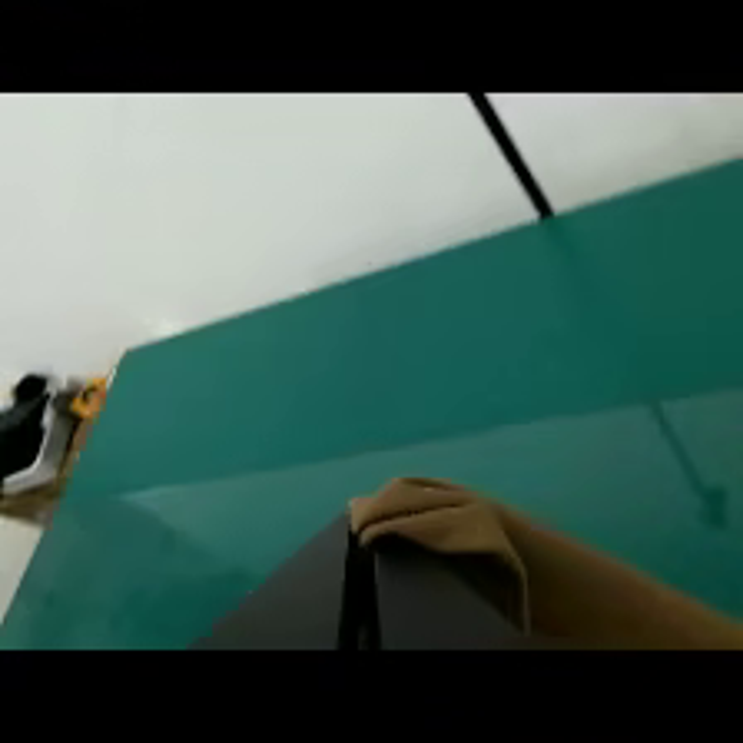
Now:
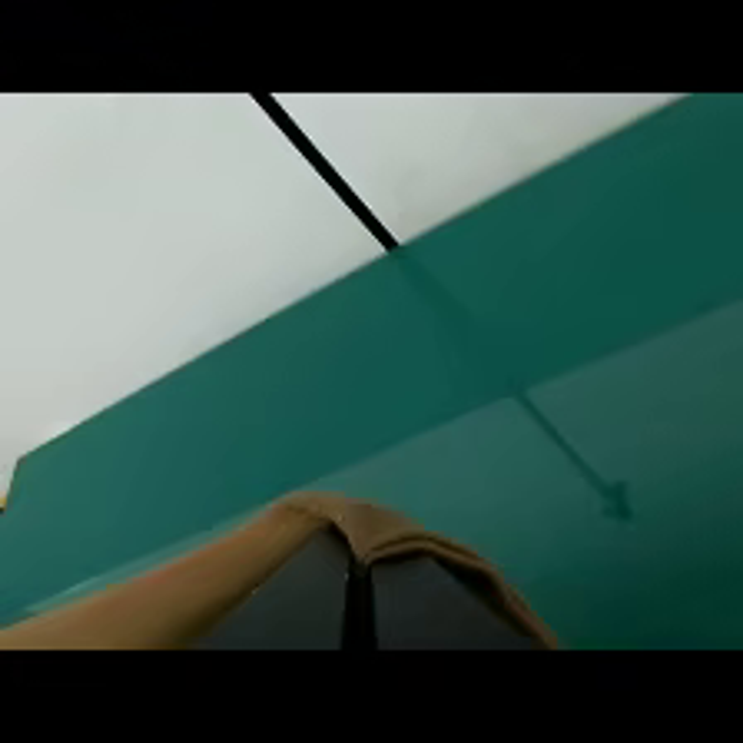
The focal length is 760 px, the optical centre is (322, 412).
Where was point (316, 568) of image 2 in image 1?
on the gripper
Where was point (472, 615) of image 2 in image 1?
on the gripper
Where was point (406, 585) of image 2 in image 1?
on the gripper
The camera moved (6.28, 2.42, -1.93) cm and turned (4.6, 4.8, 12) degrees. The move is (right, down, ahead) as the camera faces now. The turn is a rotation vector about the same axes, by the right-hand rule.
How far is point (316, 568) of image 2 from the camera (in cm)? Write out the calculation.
Same point in image 1: it moves with the camera, so can't triangulate
Depth by eye ≈ 16.2 cm
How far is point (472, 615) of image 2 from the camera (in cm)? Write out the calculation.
Same point in image 1: it moves with the camera, so can't triangulate
Depth by eye ≈ 13.6 cm
